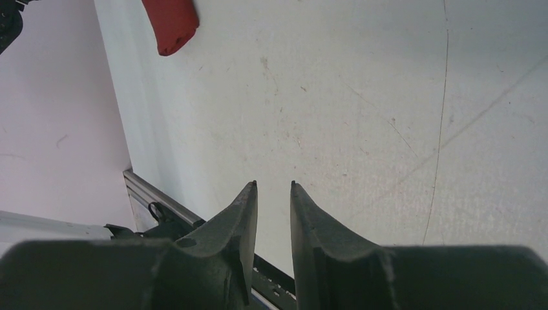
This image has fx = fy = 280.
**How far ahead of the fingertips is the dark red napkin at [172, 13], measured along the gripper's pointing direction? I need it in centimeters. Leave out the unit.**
27.6

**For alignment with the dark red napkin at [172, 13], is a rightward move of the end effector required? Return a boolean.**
false

